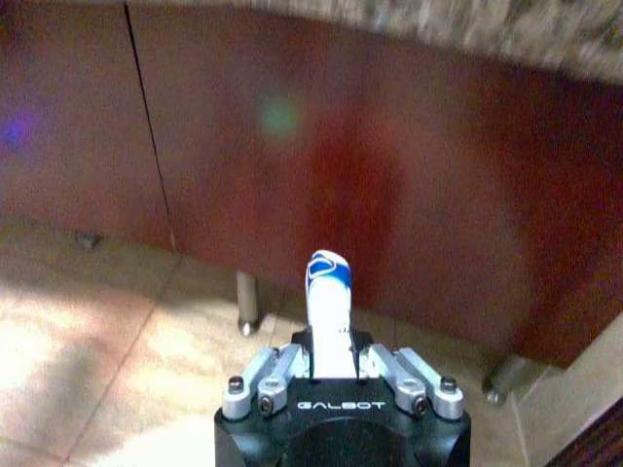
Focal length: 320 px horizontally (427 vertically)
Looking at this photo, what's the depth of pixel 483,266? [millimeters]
510 millimeters
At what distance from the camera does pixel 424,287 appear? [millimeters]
559 millimeters
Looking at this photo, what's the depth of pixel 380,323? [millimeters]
840 millimeters
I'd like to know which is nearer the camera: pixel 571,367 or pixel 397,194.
pixel 397,194
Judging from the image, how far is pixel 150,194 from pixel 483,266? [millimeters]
586 millimeters
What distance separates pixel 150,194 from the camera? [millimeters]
577 millimeters
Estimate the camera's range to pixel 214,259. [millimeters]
639 millimeters
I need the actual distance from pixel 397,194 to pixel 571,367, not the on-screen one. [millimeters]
434 millimeters
